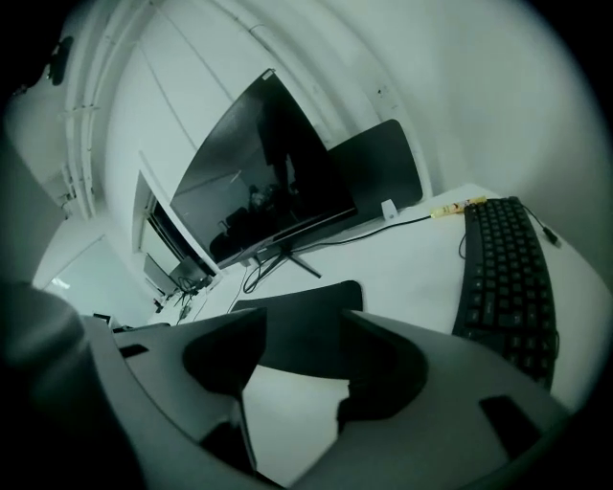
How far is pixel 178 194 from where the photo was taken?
0.429 meters

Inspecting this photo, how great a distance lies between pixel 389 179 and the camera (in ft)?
1.141

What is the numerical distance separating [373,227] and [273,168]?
324mm

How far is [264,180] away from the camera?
1.076ft

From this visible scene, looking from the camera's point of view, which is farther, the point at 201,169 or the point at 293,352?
the point at 201,169

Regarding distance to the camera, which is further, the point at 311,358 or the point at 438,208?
the point at 438,208

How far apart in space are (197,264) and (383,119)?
4.093 ft

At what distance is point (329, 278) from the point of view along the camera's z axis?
35.1cm

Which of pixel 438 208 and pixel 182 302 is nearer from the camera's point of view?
pixel 438 208

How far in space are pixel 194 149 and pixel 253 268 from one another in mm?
672

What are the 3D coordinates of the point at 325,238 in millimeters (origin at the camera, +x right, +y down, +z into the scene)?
(74, -7, 512)

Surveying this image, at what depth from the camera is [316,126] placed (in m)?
0.351

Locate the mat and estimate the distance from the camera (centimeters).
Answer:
(298,298), 35.1 centimeters

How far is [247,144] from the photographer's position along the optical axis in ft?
0.934

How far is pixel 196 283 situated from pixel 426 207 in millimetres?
1512

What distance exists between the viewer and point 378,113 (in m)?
0.311

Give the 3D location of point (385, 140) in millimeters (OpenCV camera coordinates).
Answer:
(206, -256, 296)

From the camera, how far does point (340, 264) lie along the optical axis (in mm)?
372
